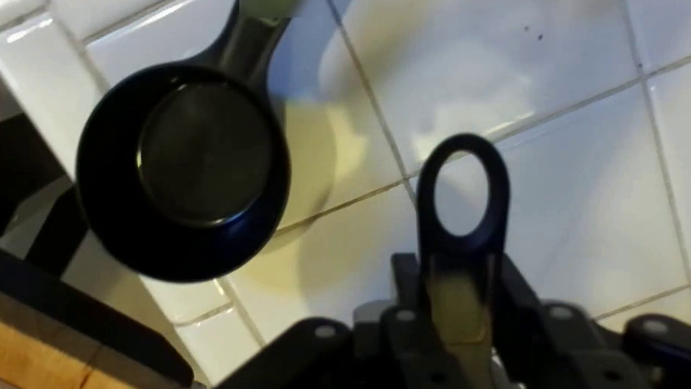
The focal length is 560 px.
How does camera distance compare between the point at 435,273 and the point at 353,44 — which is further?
the point at 353,44

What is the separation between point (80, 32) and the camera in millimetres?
233

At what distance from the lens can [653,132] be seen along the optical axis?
246 millimetres

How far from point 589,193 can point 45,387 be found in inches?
17.04

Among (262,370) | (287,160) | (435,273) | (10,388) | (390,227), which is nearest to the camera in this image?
(262,370)

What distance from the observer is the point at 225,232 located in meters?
0.25

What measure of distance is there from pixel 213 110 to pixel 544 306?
6.44 inches

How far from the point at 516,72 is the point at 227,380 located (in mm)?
184

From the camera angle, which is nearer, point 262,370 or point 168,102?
point 262,370

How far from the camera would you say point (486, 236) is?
146mm

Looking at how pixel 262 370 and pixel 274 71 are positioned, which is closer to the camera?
pixel 262 370

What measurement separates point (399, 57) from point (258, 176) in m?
0.08

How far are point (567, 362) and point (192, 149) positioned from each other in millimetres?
189

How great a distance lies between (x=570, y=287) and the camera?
0.28 metres

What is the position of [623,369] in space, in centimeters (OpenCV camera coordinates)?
(4.9, 3.1, 9.8)

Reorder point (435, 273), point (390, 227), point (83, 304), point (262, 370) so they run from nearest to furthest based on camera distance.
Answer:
point (262, 370)
point (435, 273)
point (390, 227)
point (83, 304)

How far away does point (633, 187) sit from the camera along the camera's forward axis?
10.05 inches

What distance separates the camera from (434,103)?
241mm

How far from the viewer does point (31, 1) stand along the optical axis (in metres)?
0.23

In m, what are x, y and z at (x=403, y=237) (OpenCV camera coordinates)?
(0.028, 0.020, 0.265)

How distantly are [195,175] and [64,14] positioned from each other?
0.08 m

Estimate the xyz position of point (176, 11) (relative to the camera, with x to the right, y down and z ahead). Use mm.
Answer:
(-68, -73, 230)

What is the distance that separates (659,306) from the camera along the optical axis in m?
0.28
